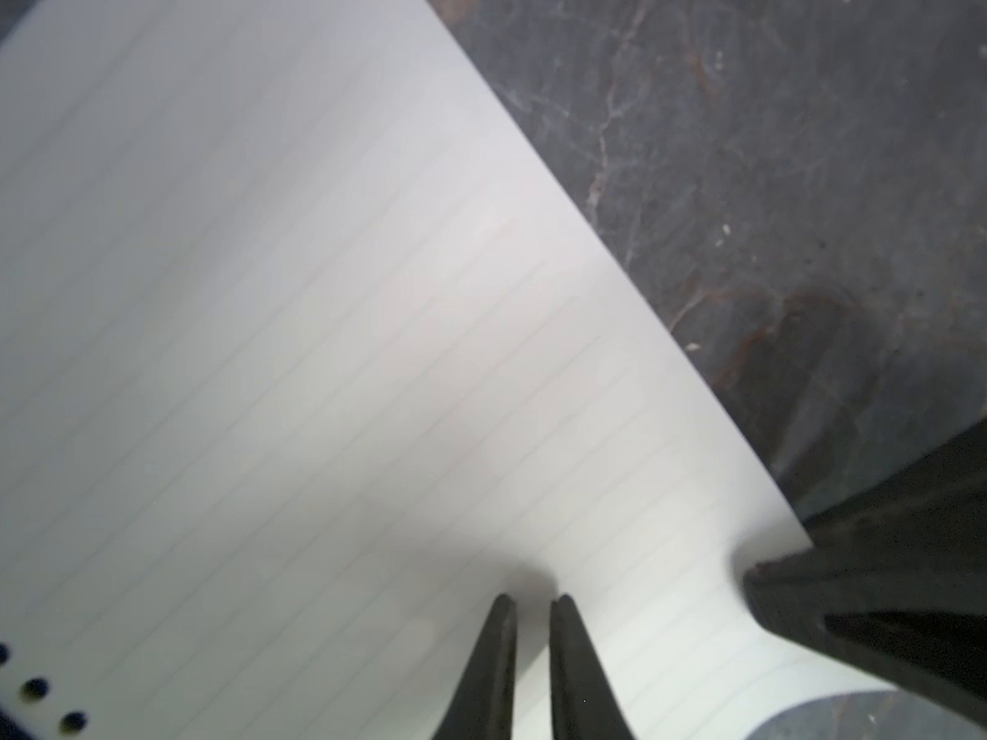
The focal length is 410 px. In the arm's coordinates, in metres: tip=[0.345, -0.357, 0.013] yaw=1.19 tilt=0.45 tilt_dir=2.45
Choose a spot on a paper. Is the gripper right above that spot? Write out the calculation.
Paper: at (326, 399)
Where the gripper would land: (532, 598)
Offset right in the image ≈ -0.045 m
Offset up in the image ≈ 0.045 m
Image right, in the arm's axes = (cos(yaw), sin(yaw)) = (cos(1.19), sin(1.19)) = (0.372, 0.928)
Image up, in the arm's axes = (-sin(yaw), cos(yaw)) = (-0.928, 0.372)
Move = offset right × image right + offset up × image up = -0.045 × (0.372, 0.928) + 0.045 × (-0.928, 0.372) = (-0.058, -0.025) m
New position = tip + move = (0.345, -0.357) + (-0.058, -0.025) = (0.287, -0.382) m
Length of the move = √((-0.058)² + (-0.025)²) = 0.063 m
Lined up (within 0.02 m)? 0.063 ≥ 0.02, so no
